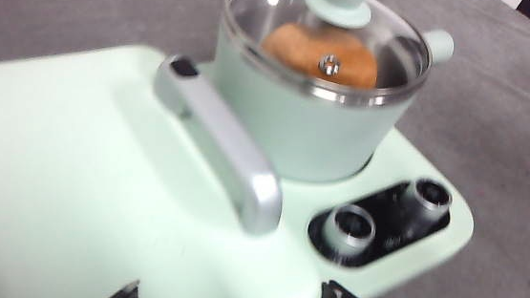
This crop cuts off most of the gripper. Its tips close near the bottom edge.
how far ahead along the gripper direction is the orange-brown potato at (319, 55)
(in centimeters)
The orange-brown potato at (319, 55) is 22.0 cm ahead.
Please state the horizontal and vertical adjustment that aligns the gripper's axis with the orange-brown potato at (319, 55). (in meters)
Go 0.062 m right and 0.054 m up.
